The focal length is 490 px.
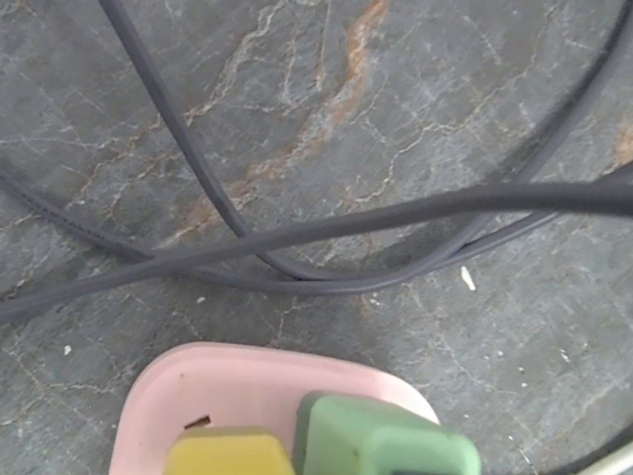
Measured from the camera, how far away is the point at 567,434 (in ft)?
0.641

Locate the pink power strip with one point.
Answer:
[151, 416]

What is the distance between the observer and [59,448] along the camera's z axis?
14.4cm

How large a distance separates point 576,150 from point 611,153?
0.015m

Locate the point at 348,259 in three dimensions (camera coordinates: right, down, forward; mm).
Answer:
(10, 8, 181)

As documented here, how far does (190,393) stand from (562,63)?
0.184m

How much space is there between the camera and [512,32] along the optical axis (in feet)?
0.697

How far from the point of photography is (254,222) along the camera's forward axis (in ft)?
0.568

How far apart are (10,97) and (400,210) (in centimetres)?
14.1

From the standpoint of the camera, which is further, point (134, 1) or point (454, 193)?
point (454, 193)

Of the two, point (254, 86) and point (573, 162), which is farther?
point (573, 162)

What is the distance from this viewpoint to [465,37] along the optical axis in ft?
0.678

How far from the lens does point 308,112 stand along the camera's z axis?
0.185 m

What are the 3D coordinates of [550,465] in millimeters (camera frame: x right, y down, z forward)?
(83, 79, 192)

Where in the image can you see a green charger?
[366,469]

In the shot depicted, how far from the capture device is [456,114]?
201 mm

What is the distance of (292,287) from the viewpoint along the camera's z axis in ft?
0.564

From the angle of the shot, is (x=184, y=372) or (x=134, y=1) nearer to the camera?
(x=184, y=372)

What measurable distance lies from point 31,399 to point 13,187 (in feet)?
0.213
